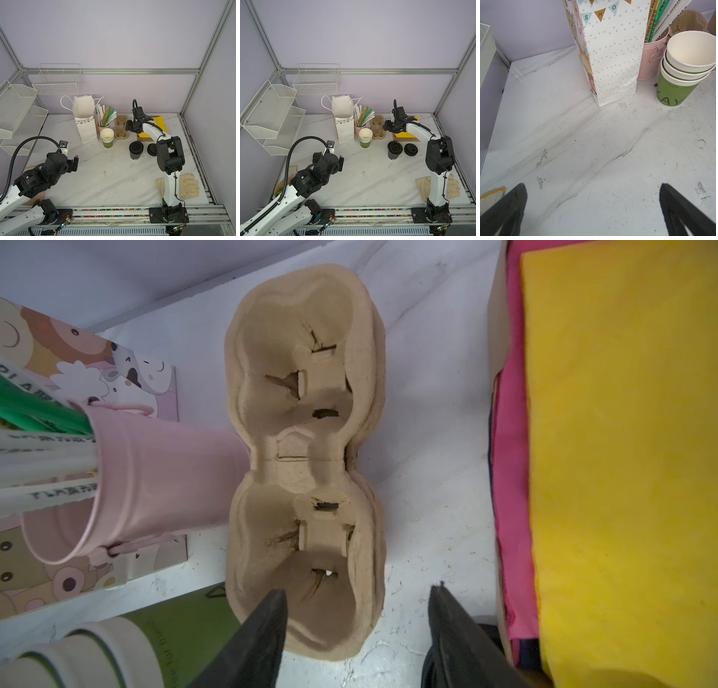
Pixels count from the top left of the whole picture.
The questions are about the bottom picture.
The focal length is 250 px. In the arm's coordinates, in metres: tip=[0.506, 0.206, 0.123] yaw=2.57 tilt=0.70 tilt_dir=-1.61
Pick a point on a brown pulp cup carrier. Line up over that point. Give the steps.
Brown pulp cup carrier: at (307, 434)
Going straight down, the gripper lands at: (385, 566)
Gap right in the image ~ -0.044 m
Gap up in the image ~ 0.070 m
Image right, in the arm's axes = (cos(yaw), sin(yaw)) = (cos(2.57), sin(2.57)) = (-0.841, 0.541)
Image up, in the arm's axes = (-sin(yaw), cos(yaw)) = (-0.541, -0.841)
Move = gap right * image right + gap up * image up = -0.044 * (-0.841, 0.541) + 0.070 * (-0.541, -0.841) = (-0.001, -0.083) m
Target = tip + move = (0.506, 0.206) + (-0.001, -0.083) = (0.505, 0.123) m
Distance to move = sqrt((-0.001)**2 + (-0.083)**2) = 0.083 m
Lined up before moving (within 0.02 m)? 0.083 >= 0.02, so no
